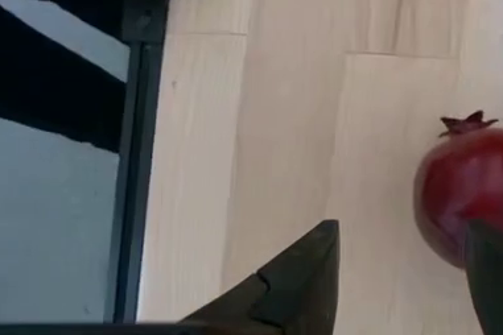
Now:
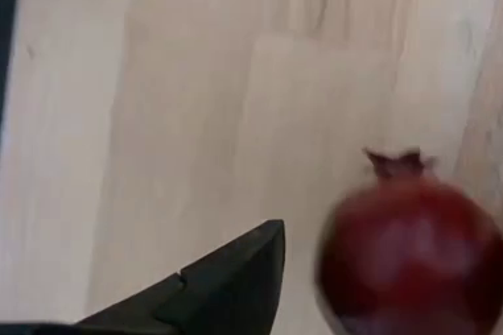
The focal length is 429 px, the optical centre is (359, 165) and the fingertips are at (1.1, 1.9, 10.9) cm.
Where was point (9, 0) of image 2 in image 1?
[158, 49]
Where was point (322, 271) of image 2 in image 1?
[423, 201]
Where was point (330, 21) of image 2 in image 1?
[402, 42]
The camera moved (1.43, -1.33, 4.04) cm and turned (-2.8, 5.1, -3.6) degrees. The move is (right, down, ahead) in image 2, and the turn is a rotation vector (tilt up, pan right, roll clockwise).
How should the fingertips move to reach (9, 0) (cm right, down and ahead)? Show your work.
Match in image 1: (158, 49)
Lens distortion: small
Without the rotation = (158, 49) rotated by (2.8, -5.1, 3.6) degrees = (115, 6)
Disparity in x = 115 − 9 = 106 px
Pixels from centre = 115 − 359 = -244 px
Depth = (focal length × move right − pixels from centre × move ahead) ÷ disparity = (429 × 1.43 − (-244) × 4.04) ÷ 106 = (613.47 − (-985.76)) ÷ 106 = 1599.23 ÷ 106 = 15.1 cm
Right of the camera ≈ -12.5 cm
Down from the camera ≈ -5.9 cm
From the fingertips = (right, down, depth) − fingertips = (-12.5, -5.9, 15.1) − (1.1, 1.9, 10.9) = (-13.6, -7.8, 4.2) cm
Between the fingers? no
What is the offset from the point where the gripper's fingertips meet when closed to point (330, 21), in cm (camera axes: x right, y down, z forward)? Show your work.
Match in image 1: (402, 42)
Lens distortion: small
Without the rotation = (402, 42) rotated by (2.8, -5.1, 3.6) degrees = (372, 22)
Disparity in x = 372 − 330 = 42 px
Pixels from centre = 372 − 359 = 13 px
Depth = (focal length × move right − pixels from centre × move ahead) ÷ disparity = (429 × 1.43 − 13 × 4.04) ÷ 42 = (613.47 − 52.52) ÷ 42 = 560.95 ÷ 42 = 13.4 cm
Right of the camera = (x − centre x) × depth ÷ focal length = (330 − 359) × 13.4 ÷ 429 = -0.9 cm
Down from the camera = (y − centre y) × depth ÷ focal length = (21 − 165) × 13.4 ÷ 429 = -4.5 cm
From the fingertips = (right, down, depth) − fingertips = (-0.9, -4.5, 13.4) − (1.1, 1.9, 10.9) = (-2.0, -6.4, 2.5) cm
Between the fingers? no
